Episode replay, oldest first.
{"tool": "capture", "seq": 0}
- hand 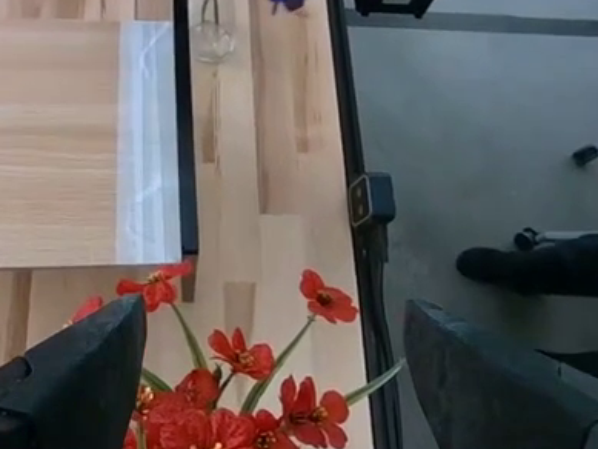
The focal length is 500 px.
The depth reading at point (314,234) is 50.7 centimeters.
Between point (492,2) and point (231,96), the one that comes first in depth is point (231,96).
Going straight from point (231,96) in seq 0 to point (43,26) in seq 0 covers 21.4 centimeters.
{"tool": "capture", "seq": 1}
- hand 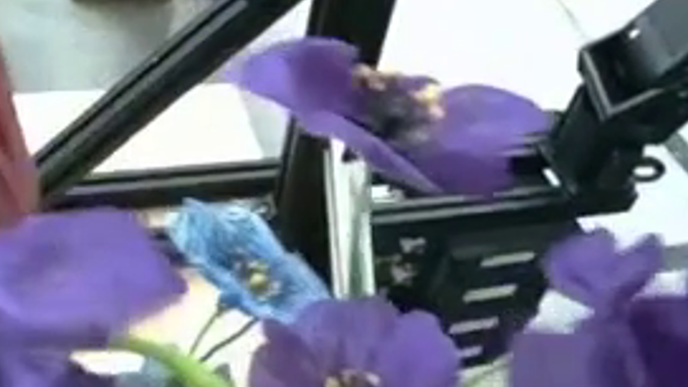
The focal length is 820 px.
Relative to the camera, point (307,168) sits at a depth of 49.8 centimeters.
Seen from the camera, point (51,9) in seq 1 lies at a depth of 214.9 centimeters.
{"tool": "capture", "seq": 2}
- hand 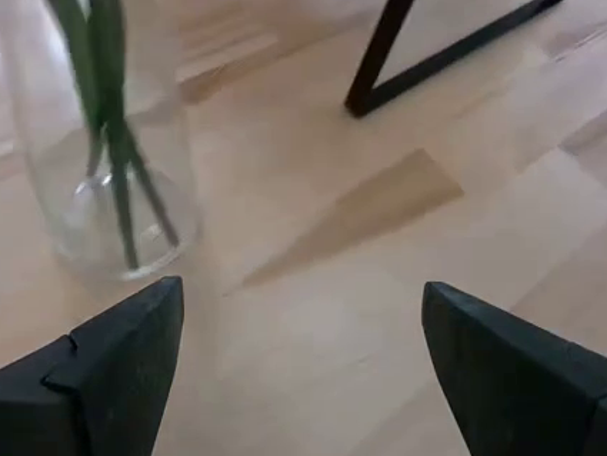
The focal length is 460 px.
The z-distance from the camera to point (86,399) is 5.6 centimeters.
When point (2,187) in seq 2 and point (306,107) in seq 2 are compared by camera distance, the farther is point (306,107) in seq 2.
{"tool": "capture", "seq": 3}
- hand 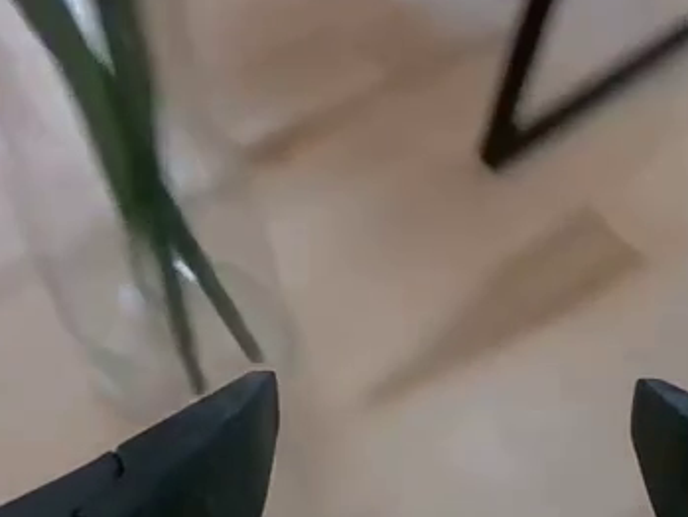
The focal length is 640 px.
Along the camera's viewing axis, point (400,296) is 20.4 centimeters out.
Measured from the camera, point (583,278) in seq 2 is 21.7 centimeters away.
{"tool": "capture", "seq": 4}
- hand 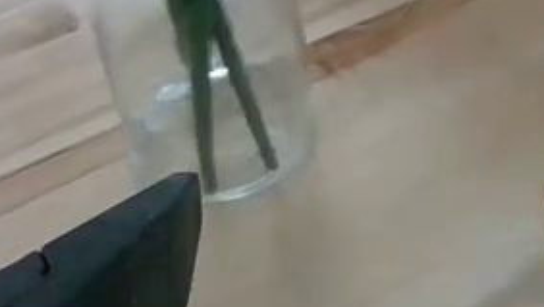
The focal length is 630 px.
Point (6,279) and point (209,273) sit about 11.4 centimeters from each other.
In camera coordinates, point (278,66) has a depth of 21.3 centimeters.
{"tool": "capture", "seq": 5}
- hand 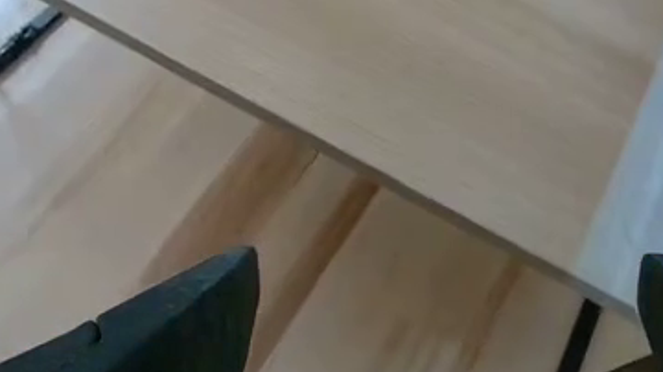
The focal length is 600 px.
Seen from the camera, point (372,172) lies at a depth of 21.7 centimeters.
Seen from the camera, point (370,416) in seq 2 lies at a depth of 16.9 centimeters.
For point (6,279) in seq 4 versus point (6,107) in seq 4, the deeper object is point (6,107) in seq 4.
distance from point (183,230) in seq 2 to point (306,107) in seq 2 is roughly 9.1 centimeters
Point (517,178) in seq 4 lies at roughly 19.0 centimeters from the camera.
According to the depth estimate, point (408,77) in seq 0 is 164.7 centimeters from the camera.
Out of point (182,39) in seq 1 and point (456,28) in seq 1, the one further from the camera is point (456,28) in seq 1.
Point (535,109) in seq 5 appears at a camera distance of 22.2 centimeters.
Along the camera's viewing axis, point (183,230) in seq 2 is 18.7 centimeters out.
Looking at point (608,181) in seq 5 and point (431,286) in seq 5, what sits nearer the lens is point (608,181) in seq 5.
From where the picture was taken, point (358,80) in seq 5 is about 22.8 centimeters away.
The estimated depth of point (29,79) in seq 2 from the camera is 20.5 centimeters.
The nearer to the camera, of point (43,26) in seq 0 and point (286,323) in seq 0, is point (43,26) in seq 0.
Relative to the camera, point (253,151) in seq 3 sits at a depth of 23.6 centimeters.
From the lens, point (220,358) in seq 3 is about 19.1 centimeters away.
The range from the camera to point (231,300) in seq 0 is 46.8 centimeters.
